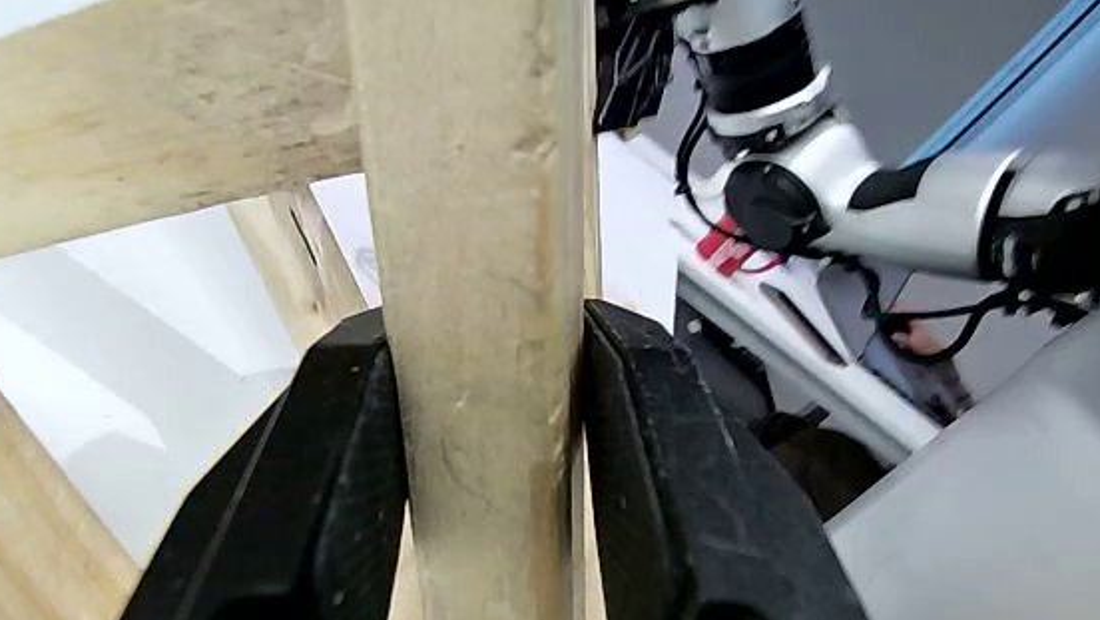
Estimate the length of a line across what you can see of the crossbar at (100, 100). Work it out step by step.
True span ≈ 3.1 cm
Edges: (79, 12), (130, 223)
Apparent span = √((130 - 79)² + (223 - 12)²) = 217 px
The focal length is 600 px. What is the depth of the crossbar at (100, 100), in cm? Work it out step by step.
Depth = focal length · true span / apparent span = 600 · 3.1 / 217 = 8.6 cm
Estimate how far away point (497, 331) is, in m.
0.072
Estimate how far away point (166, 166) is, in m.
0.089
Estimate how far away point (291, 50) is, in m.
0.077
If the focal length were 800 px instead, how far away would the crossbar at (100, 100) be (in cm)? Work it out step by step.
Depth = focal length · true span / apparent span = 800 · 3.1 / 217 = 11.4 cm
